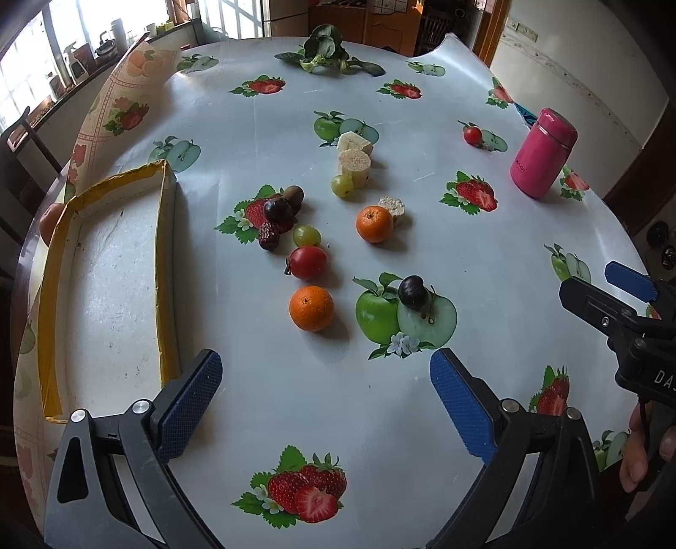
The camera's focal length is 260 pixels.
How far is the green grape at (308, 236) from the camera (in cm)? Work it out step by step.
Real size: about 2.7 cm
Edges: (292, 236), (321, 236)
Apparent size = 321 - 292 = 29 px
Depth = focal length * real size / apparent size = 260 * 2.7 / 29 = 24.2 cm
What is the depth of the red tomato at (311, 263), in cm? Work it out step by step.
Real size: about 3.4 cm
Edges: (286, 262), (327, 264)
Apparent size = sqrt((327 - 286)^2 + (264 - 262)^2) = 41 px
Depth = focal length * real size / apparent size = 260 * 3.4 / 41 = 21.6 cm
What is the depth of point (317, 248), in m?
0.222
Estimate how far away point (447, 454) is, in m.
0.159
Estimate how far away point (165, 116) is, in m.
0.315
